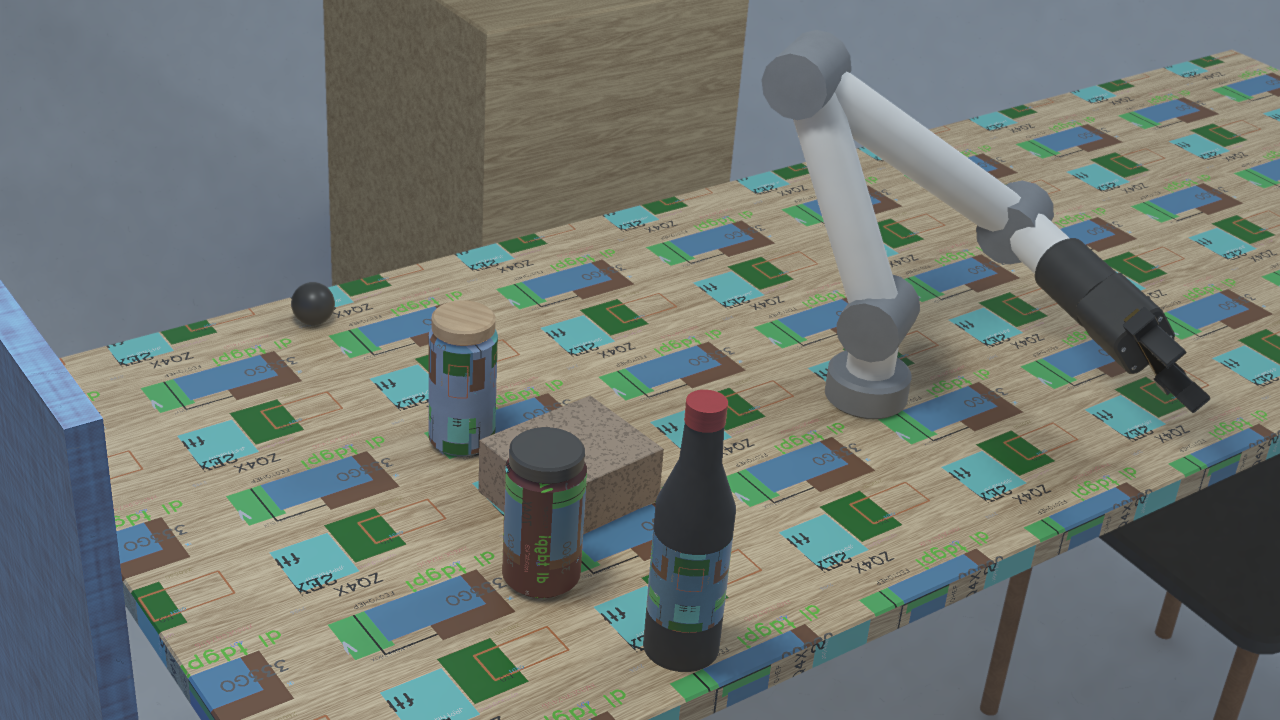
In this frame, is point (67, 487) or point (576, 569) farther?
point (576, 569)

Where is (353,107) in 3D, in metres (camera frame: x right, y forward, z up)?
(-0.498, 3.022, 0.439)

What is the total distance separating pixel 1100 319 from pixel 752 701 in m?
1.249

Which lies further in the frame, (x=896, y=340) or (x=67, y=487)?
(x=896, y=340)

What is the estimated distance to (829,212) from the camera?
1.578 metres

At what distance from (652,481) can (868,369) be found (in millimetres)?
263

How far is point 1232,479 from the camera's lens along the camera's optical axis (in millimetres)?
2438

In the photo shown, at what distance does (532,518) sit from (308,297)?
0.462 m

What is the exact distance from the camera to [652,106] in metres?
2.828

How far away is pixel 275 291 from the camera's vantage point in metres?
3.588

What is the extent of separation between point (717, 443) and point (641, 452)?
0.803 ft

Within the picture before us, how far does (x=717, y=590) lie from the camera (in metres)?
1.305

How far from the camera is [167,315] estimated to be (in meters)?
3.481

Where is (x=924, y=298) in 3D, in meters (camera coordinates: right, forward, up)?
(0.303, 1.854, 0.066)

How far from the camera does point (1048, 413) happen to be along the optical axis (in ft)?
5.514

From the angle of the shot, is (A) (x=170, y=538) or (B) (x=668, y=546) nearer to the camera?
(B) (x=668, y=546)

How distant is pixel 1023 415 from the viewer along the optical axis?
1675mm
